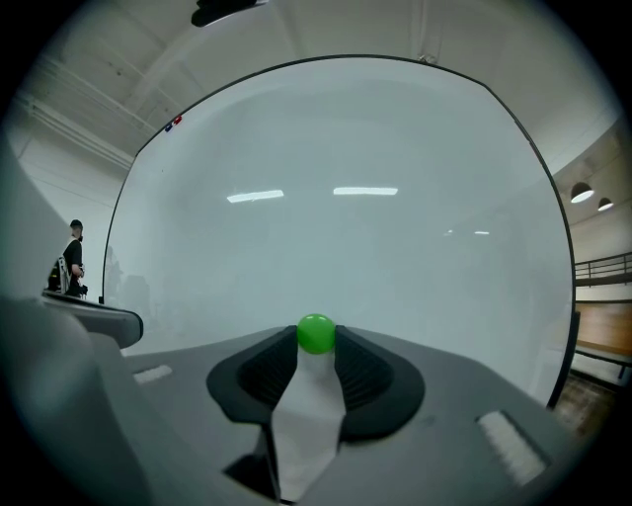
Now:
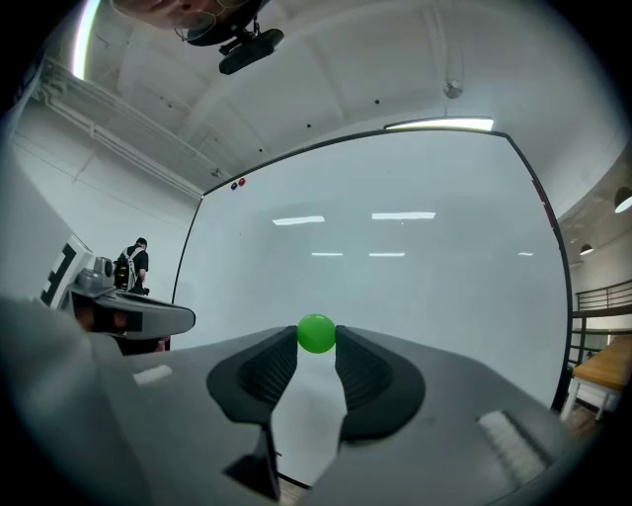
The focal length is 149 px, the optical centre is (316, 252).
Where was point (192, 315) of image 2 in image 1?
moved
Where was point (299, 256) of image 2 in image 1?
[229, 166]
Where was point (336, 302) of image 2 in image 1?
[285, 219]
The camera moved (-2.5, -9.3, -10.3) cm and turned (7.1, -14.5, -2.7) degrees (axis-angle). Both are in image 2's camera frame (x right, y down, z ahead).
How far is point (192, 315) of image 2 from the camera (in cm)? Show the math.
Match in image 1: it moved, so can't triangulate
Depth by eye ≈ 13.1 cm
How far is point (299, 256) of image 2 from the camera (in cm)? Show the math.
Match in image 1: (229, 166)
Lens distortion: too large to triangulate
Depth by eye ≈ 28.2 cm
